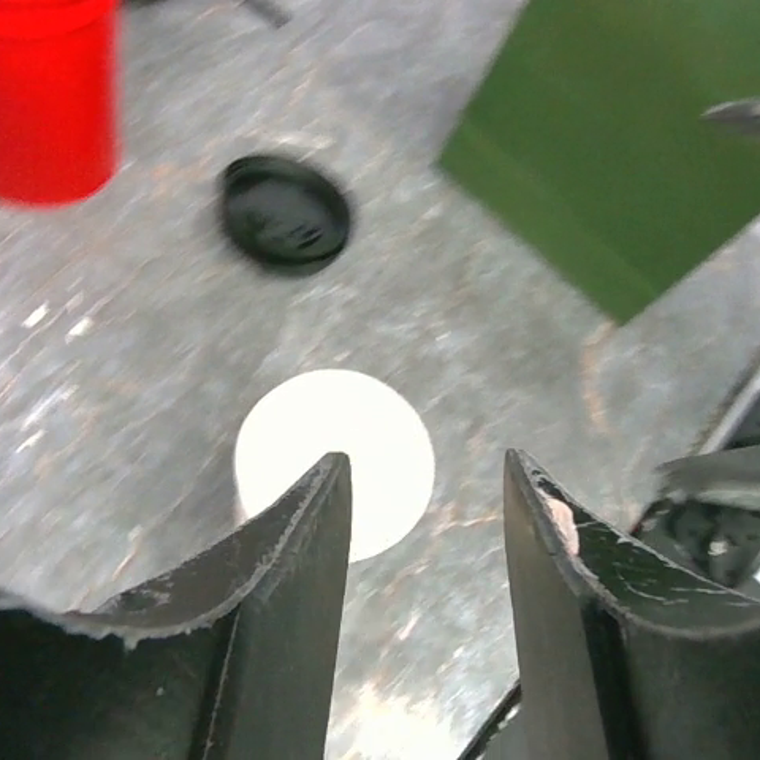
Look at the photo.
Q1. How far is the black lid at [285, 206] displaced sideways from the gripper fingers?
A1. left 9.8 cm

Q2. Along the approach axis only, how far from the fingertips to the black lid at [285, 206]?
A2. 31.3 cm

